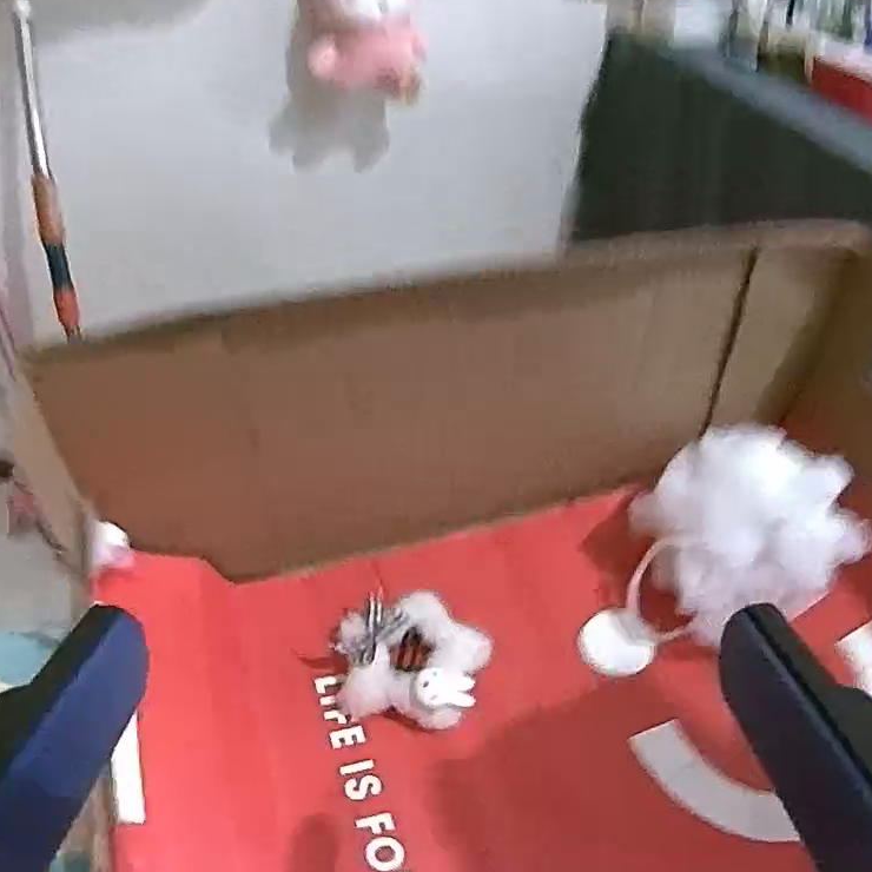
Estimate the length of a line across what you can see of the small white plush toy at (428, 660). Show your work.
True size ~ 5.8 cm
Edges: (336, 648), (482, 667)
Size in pixels = sqrt((482 - 336)**2 + (667 - 648)**2) = 147 px
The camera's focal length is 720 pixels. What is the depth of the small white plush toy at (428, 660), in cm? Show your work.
Distance from the camera = focal length * true size / size in pixels = 720 * 5.8 / 147 = 28.4 cm
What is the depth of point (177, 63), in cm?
92.9
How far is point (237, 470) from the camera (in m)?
0.266
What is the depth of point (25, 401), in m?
0.208
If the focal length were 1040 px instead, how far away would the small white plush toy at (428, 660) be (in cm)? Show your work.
Distance from the camera = focal length * true size / size in pixels = 1040 * 5.8 / 147 = 41.0 cm
